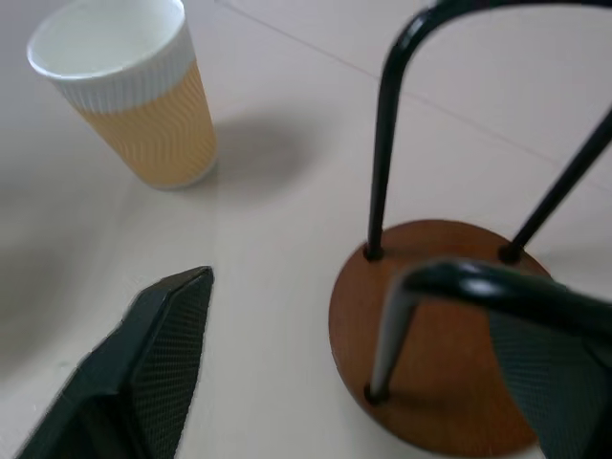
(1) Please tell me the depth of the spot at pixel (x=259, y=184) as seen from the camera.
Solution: In camera coordinates, the spot at pixel (x=259, y=184) has a depth of 9.4 inches.
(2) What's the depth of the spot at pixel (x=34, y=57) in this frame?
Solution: The distance from the camera to the spot at pixel (x=34, y=57) comes out to 6.8 inches.
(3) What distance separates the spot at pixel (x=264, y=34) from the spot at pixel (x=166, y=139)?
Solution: Measured in 3D, the distance from the spot at pixel (x=264, y=34) to the spot at pixel (x=166, y=139) is 6.6 inches.
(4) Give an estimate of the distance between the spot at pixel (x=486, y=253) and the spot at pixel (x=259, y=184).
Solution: The actual distance between the spot at pixel (x=486, y=253) and the spot at pixel (x=259, y=184) is close to 5.3 inches.
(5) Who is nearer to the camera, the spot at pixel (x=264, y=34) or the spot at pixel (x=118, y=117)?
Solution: In the comparison between the spot at pixel (x=264, y=34) and the spot at pixel (x=118, y=117), the closer to the camera is the spot at pixel (x=118, y=117).
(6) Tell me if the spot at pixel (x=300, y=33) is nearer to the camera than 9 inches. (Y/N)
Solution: N
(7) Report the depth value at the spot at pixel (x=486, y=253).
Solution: The spot at pixel (x=486, y=253) is at a depth of 7.1 inches.
